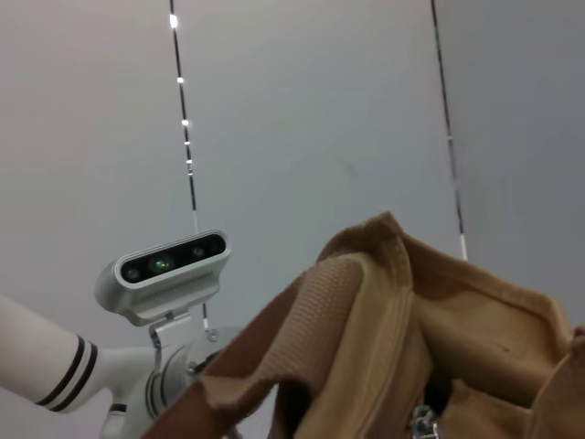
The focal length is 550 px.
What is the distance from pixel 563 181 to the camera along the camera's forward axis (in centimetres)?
72.0

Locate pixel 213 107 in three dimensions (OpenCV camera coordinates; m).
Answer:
(-0.126, -0.168, 0.822)

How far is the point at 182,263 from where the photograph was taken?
0.270 metres

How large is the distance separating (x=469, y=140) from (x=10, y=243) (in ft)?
2.249

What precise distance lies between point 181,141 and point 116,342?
0.987 feet

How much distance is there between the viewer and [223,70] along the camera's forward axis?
826 millimetres

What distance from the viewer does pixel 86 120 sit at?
0.784m

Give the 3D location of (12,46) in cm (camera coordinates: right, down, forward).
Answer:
(-39.3, -24.0, 76.6)

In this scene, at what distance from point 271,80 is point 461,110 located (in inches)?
11.88

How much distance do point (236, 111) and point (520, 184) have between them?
42.4cm

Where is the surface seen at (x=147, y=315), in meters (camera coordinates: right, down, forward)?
(-0.074, 0.047, 0.272)

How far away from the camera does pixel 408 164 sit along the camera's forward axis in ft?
2.917

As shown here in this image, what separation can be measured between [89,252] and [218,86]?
0.304m

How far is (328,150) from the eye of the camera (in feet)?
2.821

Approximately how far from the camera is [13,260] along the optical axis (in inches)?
29.81

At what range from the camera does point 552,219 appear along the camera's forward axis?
743 millimetres

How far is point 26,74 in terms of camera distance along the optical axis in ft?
2.524

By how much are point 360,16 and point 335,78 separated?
10.9 cm
